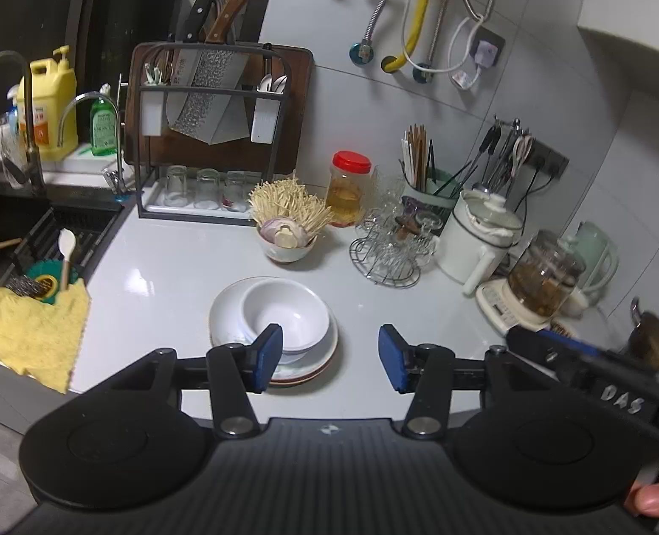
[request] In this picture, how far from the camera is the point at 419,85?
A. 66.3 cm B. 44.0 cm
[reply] A
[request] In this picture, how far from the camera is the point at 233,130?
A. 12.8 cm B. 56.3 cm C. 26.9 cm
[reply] B
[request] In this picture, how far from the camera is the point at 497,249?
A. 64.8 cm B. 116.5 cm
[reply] A
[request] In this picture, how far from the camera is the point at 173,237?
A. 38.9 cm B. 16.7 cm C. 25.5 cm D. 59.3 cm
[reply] D
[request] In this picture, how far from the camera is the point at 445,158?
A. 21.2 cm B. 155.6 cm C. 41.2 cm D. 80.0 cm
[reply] D
